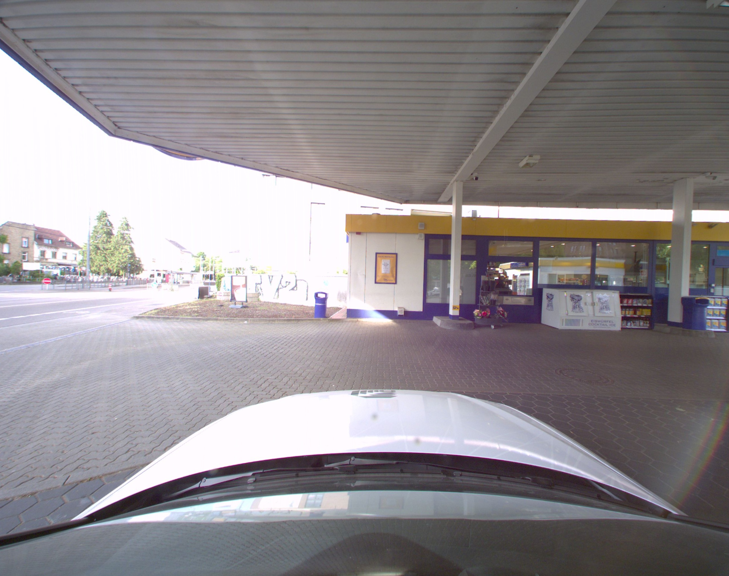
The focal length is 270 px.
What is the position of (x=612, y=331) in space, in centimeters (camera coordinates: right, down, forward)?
(719, 132, 806)

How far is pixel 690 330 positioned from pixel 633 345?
2976 mm

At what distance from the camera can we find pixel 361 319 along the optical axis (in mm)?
9291

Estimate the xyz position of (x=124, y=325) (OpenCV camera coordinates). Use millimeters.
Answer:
(-8716, 1383, 9704)

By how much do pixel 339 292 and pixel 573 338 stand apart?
395 inches

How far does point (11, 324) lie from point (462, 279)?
16.2m

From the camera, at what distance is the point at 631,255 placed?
13136mm

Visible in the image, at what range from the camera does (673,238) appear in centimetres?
839

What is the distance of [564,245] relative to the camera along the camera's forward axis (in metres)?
10.5

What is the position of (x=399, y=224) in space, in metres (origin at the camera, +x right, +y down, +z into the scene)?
(1.02, -2.06, 9.24)

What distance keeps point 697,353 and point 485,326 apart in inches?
171

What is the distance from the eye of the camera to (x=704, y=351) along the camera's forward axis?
19.8 ft

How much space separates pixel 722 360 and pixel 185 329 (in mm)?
13306

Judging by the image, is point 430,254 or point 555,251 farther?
point 555,251

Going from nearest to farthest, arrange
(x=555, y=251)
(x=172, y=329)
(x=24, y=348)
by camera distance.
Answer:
(x=24, y=348) < (x=172, y=329) < (x=555, y=251)

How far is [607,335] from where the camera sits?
7.45 metres

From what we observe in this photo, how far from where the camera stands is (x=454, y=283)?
8.38m

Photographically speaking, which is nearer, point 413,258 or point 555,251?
point 413,258

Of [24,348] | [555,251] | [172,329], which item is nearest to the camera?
[24,348]

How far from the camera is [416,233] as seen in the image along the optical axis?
9249 mm

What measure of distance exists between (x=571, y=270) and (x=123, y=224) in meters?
85.7

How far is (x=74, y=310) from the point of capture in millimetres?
14076
